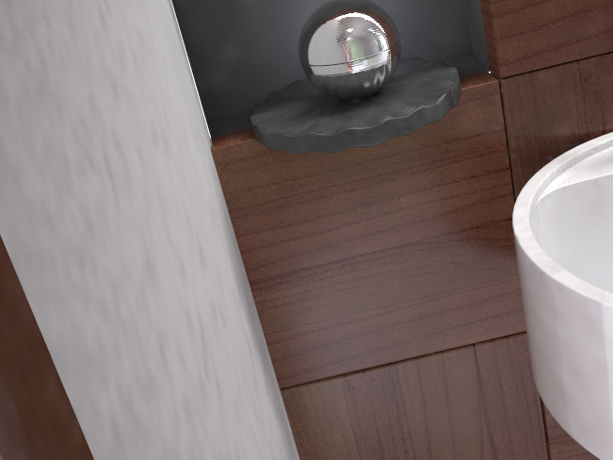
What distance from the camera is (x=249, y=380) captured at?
2.47 feet

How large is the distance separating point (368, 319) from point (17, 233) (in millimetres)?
743

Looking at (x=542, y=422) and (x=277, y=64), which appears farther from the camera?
(x=542, y=422)

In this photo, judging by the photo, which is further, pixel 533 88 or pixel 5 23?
pixel 533 88

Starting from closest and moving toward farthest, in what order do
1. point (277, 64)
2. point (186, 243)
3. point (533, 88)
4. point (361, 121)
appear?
point (186, 243)
point (361, 121)
point (533, 88)
point (277, 64)

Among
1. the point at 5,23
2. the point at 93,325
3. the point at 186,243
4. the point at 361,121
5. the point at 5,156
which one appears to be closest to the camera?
the point at 5,156

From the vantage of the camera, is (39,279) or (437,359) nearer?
(39,279)

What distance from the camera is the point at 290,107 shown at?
87 cm

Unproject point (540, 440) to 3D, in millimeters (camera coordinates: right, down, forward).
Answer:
(299, 270, 1082)

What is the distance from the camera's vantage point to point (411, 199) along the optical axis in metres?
0.92

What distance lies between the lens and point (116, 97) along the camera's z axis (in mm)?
466

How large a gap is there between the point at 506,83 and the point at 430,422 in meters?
0.44

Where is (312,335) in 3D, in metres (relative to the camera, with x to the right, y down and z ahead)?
(0.01, 0.12, 0.99)

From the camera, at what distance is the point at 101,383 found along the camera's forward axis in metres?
0.32

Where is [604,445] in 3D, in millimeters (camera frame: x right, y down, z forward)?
(248, 179, 703)

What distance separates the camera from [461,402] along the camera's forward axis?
3.43 feet

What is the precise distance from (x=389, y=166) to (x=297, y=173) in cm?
10

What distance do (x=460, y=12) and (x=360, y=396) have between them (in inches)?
18.6

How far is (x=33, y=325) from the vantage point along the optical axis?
0.26 meters

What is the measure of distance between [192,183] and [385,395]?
1.51 ft

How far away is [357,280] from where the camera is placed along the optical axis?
96cm

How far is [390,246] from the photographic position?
3.10 ft

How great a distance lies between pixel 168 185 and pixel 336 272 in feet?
1.36
